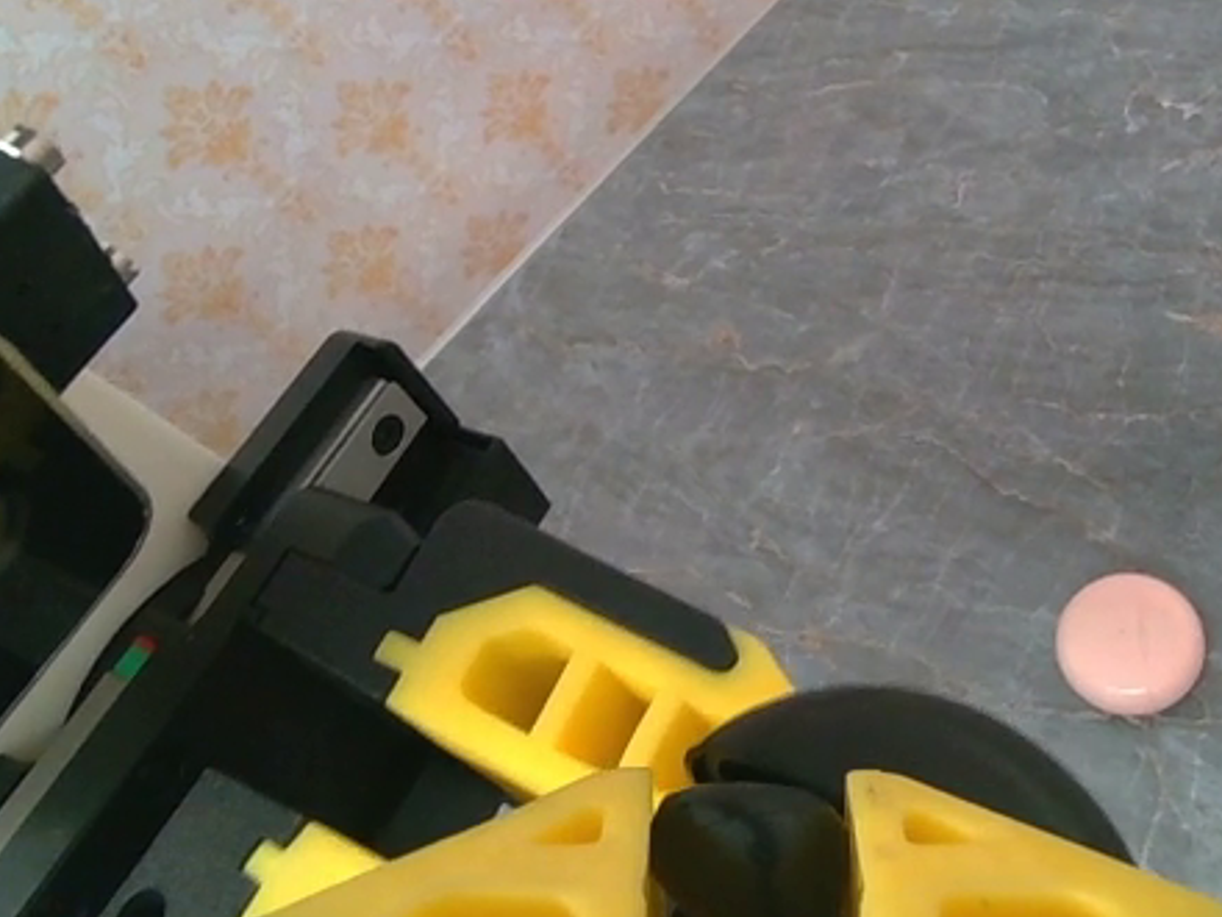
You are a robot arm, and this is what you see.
* **width of the pink disc @ x=1126, y=632 in scene (meters):** 0.048
* **camera-to-pink disc @ x=1126, y=632 distance (meters):** 0.370
